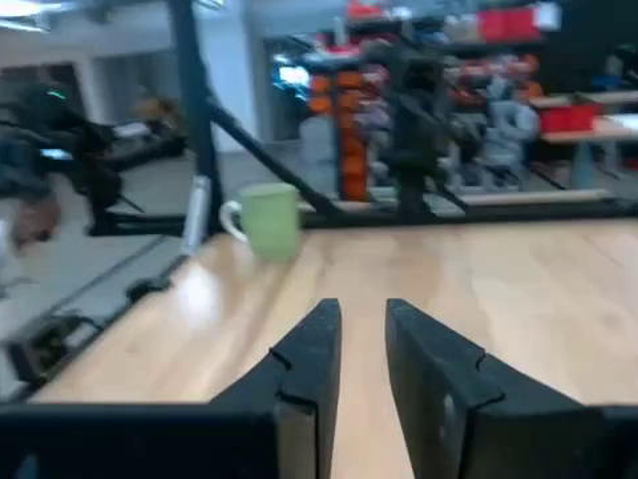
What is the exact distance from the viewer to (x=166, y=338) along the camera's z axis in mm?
463

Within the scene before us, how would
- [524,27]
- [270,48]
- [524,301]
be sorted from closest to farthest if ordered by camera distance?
[524,301]
[524,27]
[270,48]

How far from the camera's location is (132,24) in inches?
173.47

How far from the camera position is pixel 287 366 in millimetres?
69

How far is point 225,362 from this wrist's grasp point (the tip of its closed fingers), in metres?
0.334

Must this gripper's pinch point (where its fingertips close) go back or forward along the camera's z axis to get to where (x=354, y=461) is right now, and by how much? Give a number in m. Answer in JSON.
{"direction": "forward", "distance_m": 0.182}

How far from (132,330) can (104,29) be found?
4.935m

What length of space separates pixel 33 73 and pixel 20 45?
0.280m

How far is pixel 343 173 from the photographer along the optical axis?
8.684 ft

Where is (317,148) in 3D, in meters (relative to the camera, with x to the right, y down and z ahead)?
(-0.013, -0.565, 2.673)

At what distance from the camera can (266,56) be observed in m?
4.963

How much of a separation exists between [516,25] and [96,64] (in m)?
4.165

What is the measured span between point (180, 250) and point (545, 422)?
720 millimetres

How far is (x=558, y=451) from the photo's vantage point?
41 mm

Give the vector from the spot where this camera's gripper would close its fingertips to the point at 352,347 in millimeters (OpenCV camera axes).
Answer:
(23, 86, 309)

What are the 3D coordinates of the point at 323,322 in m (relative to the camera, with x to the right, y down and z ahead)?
(0.001, 0.017, 0.089)

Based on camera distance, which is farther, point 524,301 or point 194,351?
point 524,301

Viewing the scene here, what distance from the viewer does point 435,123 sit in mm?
527

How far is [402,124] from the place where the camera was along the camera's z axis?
0.562 m

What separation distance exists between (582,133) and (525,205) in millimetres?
1615

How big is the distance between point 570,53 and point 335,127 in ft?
8.150

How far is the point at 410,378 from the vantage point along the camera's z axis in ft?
0.275

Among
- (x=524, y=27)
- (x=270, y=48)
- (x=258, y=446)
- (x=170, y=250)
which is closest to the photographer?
(x=258, y=446)

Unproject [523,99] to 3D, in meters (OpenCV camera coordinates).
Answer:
(0.974, -0.670, 2.045)

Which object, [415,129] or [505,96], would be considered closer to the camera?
[415,129]

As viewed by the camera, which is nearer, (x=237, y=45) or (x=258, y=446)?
(x=258, y=446)

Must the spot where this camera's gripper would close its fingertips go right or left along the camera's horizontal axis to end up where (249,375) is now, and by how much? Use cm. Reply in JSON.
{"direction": "left", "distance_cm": 2.1}
